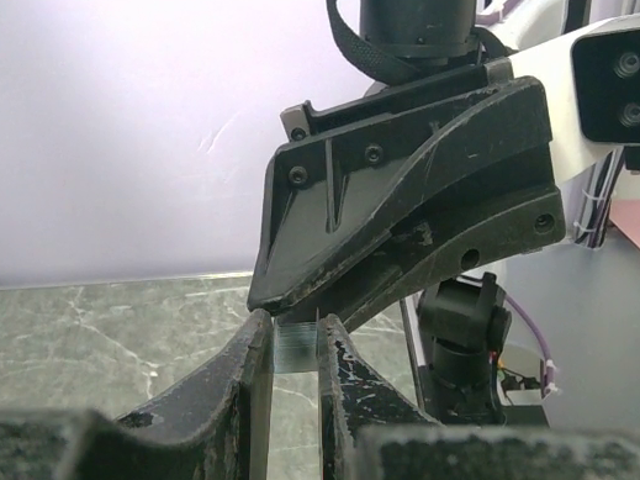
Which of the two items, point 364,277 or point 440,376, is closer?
point 364,277

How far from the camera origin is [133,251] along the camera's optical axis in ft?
2.82

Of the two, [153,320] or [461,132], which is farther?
[153,320]

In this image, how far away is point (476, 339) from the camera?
1.681 ft

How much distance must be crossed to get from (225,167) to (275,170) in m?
0.60

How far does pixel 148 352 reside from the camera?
689 mm

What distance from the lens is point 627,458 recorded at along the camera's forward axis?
0.03m

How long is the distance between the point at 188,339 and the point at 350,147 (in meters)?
0.56

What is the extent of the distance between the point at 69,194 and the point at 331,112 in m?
0.71

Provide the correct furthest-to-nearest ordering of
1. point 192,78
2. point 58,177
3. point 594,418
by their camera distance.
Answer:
point 58,177
point 192,78
point 594,418

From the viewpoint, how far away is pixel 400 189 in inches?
6.62

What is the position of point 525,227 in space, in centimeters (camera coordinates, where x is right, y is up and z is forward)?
(7.6, 0.4, 19.7)

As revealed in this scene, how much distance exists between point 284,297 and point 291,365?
0.067ft

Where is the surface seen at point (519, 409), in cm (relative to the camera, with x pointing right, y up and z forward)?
(21.5, -18.1, 56.2)

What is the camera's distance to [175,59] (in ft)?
2.30

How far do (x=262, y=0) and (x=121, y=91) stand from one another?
0.742 feet

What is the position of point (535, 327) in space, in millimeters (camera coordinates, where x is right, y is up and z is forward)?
(267, -109, 653)

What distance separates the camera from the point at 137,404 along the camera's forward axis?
0.62m

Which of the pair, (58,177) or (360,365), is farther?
(58,177)

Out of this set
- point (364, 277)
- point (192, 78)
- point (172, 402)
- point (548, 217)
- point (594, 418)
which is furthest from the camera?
point (192, 78)

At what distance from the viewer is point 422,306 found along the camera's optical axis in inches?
21.04

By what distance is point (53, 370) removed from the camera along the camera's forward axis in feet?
2.21

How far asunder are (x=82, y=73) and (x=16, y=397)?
423 millimetres
